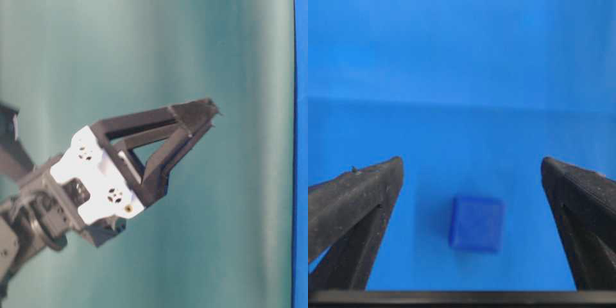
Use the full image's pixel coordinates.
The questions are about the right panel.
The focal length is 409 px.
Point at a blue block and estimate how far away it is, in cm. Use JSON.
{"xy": [476, 222], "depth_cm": 30.9}
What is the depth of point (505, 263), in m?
0.342
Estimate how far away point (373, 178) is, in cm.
13.3
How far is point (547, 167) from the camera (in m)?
0.155
